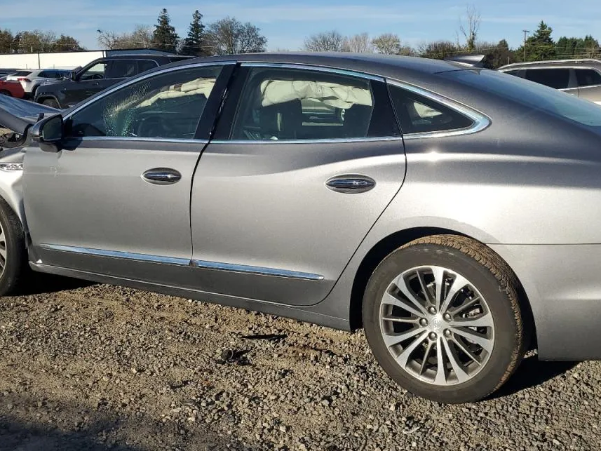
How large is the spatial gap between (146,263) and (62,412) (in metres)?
1.06

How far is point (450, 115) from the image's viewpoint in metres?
3.50

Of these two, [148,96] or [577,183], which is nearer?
[577,183]

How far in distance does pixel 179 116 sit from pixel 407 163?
5.03ft

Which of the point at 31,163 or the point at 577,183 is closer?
the point at 577,183

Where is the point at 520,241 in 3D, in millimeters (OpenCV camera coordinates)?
(942, 69, 3157)

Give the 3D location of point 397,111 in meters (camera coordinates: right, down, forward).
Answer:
(0.48, -0.56, 3.63)

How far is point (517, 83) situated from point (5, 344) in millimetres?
3192

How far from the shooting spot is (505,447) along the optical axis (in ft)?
10.1

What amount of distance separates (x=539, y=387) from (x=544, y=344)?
0.48m

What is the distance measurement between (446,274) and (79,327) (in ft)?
7.69

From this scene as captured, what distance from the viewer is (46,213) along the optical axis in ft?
15.4

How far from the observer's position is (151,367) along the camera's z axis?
3959mm

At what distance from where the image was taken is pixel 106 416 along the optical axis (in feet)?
11.2

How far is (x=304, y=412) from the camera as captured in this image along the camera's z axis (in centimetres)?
341

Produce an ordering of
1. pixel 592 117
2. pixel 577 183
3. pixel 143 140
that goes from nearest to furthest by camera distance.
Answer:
1. pixel 577 183
2. pixel 592 117
3. pixel 143 140

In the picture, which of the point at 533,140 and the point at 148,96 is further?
the point at 148,96

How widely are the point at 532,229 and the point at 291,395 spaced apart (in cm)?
138

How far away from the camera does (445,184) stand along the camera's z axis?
3319 mm

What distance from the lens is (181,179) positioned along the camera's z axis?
406 cm

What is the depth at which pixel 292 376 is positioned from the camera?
3.80m

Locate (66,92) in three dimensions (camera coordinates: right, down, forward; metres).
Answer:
(-5.76, -3.30, 18.84)

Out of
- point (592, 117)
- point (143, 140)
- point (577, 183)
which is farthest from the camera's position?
point (143, 140)
